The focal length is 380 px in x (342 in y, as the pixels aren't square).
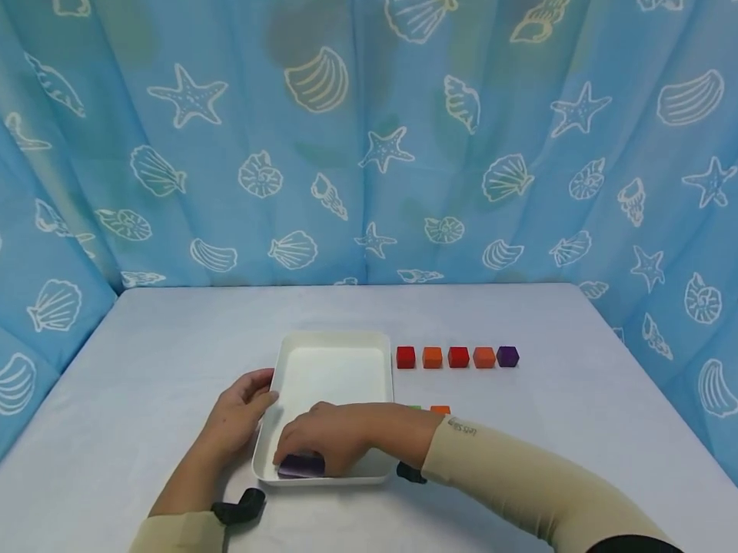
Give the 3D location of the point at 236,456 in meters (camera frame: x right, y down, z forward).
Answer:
(-0.178, 0.268, 0.523)

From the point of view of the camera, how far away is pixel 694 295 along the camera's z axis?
0.618 metres

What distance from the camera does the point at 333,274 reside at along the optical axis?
0.832 m

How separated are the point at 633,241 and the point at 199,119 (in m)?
0.847

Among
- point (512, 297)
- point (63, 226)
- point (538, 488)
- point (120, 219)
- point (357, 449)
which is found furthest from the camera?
point (512, 297)

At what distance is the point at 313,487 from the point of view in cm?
49.0

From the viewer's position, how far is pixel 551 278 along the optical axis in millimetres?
859

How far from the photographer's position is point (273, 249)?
30.22 inches

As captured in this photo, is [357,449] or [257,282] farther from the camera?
[257,282]

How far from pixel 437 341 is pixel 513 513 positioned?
0.350 metres

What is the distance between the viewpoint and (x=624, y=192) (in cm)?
73.7

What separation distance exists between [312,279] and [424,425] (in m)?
0.481

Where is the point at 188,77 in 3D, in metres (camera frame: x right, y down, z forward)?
(-0.250, -0.306, 0.544)

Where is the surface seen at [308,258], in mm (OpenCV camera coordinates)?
(-122, -42, 789)

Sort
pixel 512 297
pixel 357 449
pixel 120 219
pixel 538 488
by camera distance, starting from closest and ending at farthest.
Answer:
1. pixel 538 488
2. pixel 357 449
3. pixel 120 219
4. pixel 512 297

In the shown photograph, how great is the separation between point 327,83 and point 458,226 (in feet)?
1.189

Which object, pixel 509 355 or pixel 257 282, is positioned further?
pixel 257 282

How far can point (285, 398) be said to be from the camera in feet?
2.004

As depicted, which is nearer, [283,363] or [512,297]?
[283,363]

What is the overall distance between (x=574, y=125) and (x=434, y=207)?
10.89 inches

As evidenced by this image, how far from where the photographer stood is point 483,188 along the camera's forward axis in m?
0.685

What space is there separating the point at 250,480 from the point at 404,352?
1.011 feet

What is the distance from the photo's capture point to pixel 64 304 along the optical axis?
0.648m
